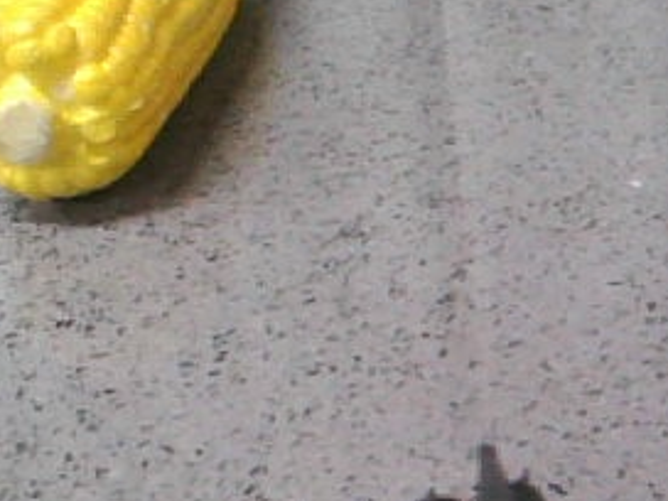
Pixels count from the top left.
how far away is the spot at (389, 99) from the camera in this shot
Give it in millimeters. 329 millimeters.
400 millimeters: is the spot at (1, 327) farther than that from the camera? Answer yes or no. No.
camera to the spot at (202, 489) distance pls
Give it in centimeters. 21.0 centimeters.
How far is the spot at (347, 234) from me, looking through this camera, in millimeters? 272 millimeters.
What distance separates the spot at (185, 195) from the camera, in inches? 11.7 inches.
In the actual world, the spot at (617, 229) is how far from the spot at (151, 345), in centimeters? 10.1 centimeters.
